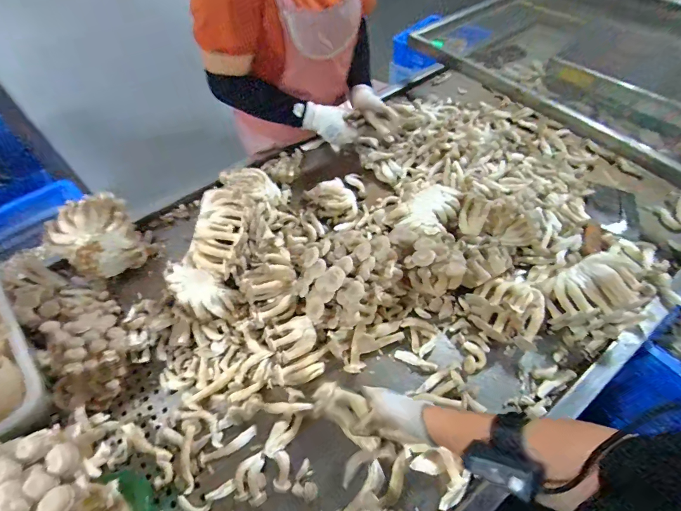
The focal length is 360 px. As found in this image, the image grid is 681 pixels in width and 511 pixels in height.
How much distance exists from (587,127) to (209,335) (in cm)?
101.3

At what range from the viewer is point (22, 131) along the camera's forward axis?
1283 mm

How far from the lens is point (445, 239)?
772 millimetres

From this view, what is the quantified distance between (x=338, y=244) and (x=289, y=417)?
303 millimetres

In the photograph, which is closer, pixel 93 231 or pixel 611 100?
pixel 93 231

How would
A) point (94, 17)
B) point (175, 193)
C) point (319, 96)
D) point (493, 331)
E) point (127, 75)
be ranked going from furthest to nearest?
point (175, 193) → point (127, 75) → point (94, 17) → point (319, 96) → point (493, 331)

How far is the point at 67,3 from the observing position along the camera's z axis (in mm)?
1112

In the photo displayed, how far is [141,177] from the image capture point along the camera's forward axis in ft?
4.94

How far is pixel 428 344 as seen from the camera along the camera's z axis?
25.02 inches

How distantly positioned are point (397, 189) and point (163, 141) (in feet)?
3.48

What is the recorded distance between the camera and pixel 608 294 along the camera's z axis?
634 mm

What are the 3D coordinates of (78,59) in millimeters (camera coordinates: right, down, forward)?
(-889, -666, 1215)

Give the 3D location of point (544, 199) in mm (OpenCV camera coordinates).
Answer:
(468, -128, 820)

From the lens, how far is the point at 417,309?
0.69 m

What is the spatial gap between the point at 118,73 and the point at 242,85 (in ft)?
2.52

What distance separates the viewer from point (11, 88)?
3.909ft

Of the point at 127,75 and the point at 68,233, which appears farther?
the point at 127,75

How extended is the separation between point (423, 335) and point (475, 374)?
4.34 inches

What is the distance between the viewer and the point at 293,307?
682 millimetres

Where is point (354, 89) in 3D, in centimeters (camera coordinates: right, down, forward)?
(3.9, -45.0, 97.2)

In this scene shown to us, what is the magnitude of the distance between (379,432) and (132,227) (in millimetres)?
667

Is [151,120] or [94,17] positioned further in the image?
[151,120]

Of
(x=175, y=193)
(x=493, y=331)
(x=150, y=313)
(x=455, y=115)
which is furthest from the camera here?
(x=175, y=193)
